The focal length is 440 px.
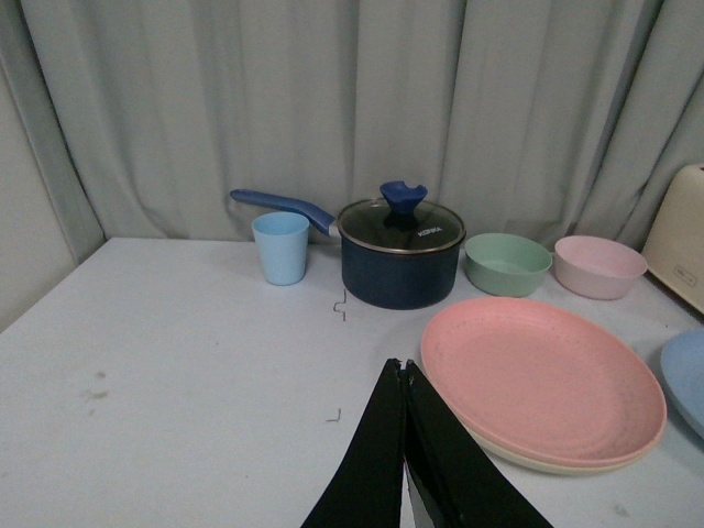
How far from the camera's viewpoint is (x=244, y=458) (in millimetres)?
375

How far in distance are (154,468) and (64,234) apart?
1.354 ft

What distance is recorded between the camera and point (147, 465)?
0.369 m

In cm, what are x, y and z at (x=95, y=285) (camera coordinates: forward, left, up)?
(60.3, 35.4, -2.1)

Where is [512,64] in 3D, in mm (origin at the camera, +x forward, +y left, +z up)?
(529, -195, 250)

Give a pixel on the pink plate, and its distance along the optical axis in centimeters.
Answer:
(539, 375), 45.4 centimeters

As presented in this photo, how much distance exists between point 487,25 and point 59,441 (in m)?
0.614

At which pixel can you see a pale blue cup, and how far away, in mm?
[281,248], 569 mm

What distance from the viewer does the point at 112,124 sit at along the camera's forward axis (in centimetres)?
59.0

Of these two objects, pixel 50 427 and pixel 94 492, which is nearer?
pixel 94 492

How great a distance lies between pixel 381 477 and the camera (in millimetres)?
65

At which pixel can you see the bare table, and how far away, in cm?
(199, 364), 47.4 cm

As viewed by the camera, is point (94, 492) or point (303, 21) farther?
point (303, 21)

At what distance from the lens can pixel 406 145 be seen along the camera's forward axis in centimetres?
60.2

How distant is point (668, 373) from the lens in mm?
446

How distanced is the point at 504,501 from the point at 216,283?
58.7 centimetres

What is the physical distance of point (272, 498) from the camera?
344 mm

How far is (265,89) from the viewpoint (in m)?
0.556

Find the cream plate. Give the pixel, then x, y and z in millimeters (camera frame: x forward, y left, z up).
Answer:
[528,460], at (347, -141, -151)

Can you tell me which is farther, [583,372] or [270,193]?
[270,193]

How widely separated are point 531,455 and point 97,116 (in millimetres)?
638
